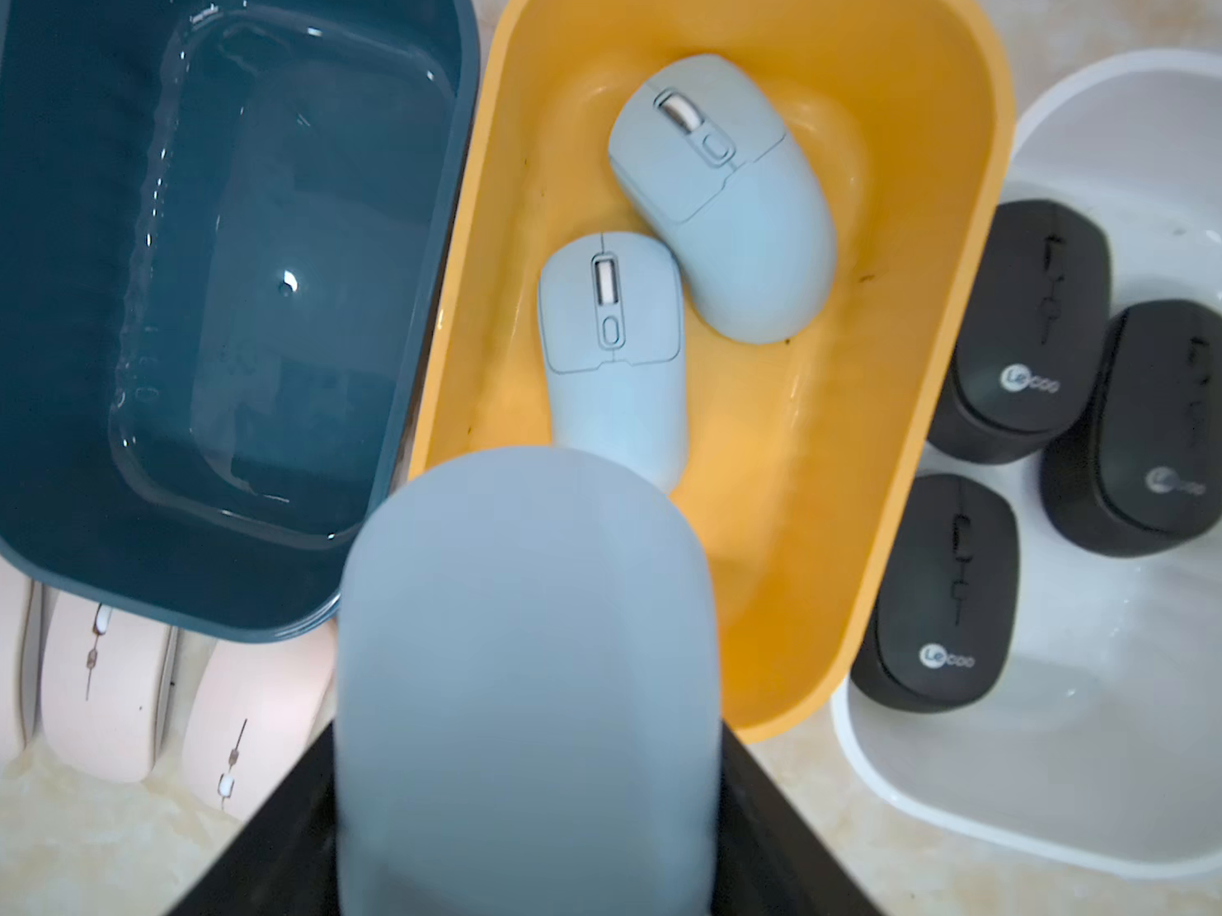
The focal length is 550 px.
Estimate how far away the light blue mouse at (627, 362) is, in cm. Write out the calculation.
Physical size ≈ 5.2 cm
Edges: (545, 365), (683, 360)
Apparent size = sqrt((683 - 545)^2 + (365 - 360)^2) = 138 px
Distance from the camera = focal length * physical size / apparent size = 550 * 5.2 / 138 = 20.7 cm
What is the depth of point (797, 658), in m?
0.203
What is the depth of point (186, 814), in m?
0.286
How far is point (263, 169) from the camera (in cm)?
24.5
